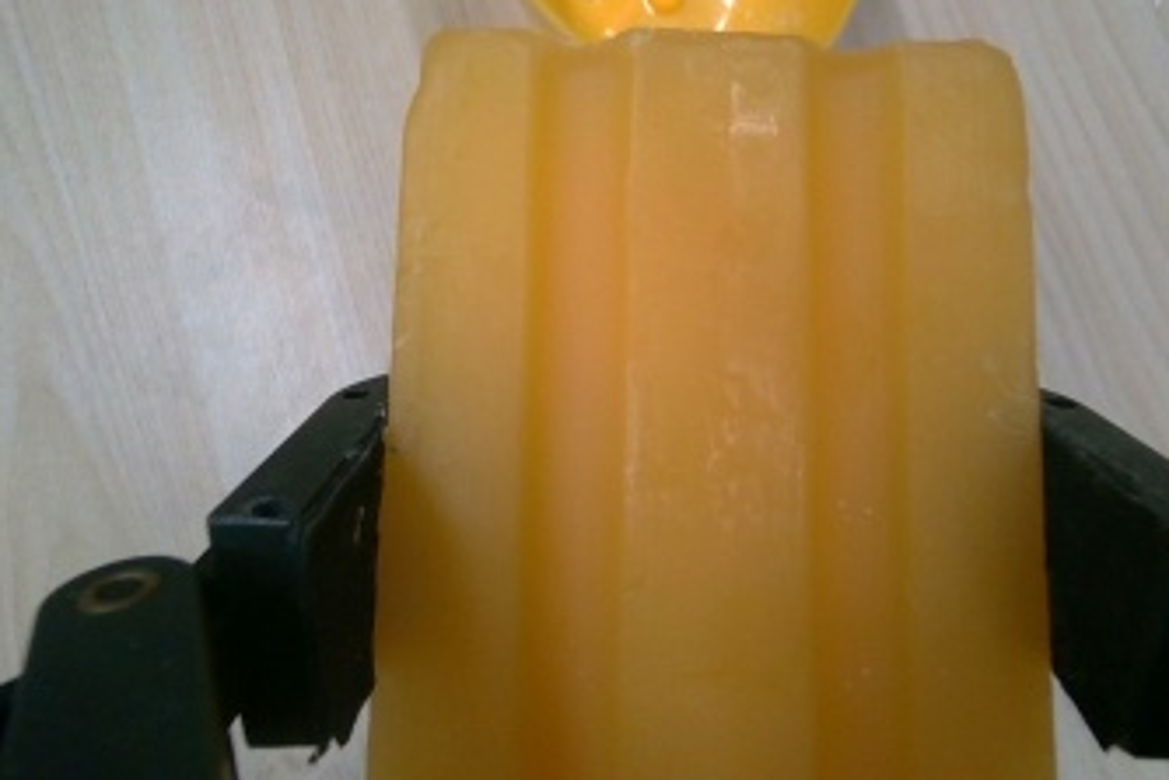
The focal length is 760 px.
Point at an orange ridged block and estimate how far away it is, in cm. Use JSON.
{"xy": [708, 564], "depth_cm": 7.4}
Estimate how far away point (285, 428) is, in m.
0.179
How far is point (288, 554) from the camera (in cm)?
6.3
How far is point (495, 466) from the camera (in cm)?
7.7
